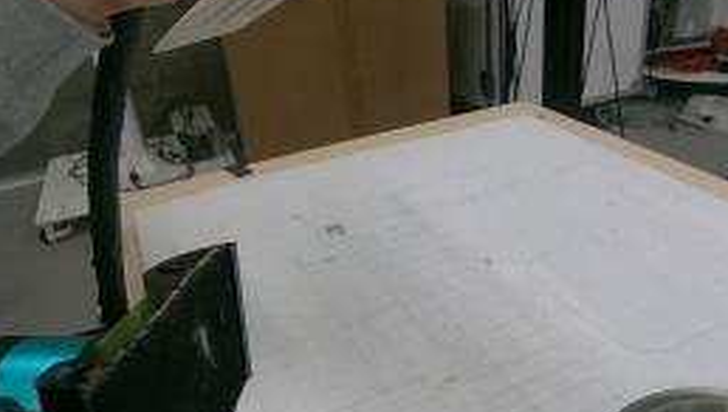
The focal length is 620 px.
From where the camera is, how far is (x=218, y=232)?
613 millimetres

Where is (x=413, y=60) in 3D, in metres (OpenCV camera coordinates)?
(0.194, -0.545, 2.354)

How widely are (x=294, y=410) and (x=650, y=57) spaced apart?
3.468m

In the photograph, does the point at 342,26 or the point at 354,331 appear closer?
the point at 354,331

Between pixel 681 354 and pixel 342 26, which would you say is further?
pixel 342 26

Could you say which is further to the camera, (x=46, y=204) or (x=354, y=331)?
(x=46, y=204)

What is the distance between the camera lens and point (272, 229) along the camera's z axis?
60.3 centimetres

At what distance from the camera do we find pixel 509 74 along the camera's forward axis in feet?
7.693

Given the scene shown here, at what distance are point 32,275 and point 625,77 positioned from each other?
2.654 meters

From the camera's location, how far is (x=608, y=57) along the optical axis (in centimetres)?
279.7

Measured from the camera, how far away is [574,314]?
0.420 meters

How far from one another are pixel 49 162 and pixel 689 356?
2.979 meters

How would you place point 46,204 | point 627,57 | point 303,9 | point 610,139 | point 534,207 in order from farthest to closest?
point 627,57
point 46,204
point 303,9
point 610,139
point 534,207

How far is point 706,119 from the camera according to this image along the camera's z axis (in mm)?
2905

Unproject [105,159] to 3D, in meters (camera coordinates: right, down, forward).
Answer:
(-0.139, -0.025, 0.355)

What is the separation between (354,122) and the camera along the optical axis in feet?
7.800

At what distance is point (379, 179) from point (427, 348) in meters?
0.301

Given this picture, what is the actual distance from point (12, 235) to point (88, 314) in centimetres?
80.1

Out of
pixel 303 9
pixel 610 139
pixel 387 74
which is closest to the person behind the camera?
pixel 610 139

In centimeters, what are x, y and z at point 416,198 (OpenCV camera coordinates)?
(5.5, -0.7, 62.6)

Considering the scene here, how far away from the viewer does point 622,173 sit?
0.626 meters

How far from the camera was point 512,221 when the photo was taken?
0.560 meters

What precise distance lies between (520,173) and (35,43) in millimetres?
469
